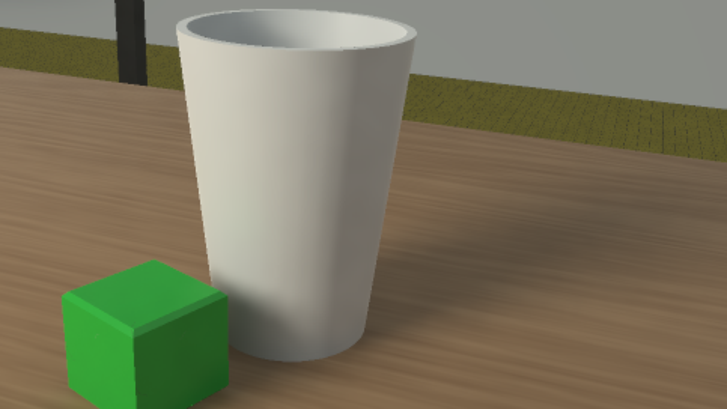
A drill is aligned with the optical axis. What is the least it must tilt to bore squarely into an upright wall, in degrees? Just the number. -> 21
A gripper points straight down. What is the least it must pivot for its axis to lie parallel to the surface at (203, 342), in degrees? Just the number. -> 0
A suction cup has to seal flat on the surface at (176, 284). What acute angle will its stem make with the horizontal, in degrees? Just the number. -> 90
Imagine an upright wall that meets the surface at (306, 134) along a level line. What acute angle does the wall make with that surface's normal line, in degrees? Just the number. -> 84
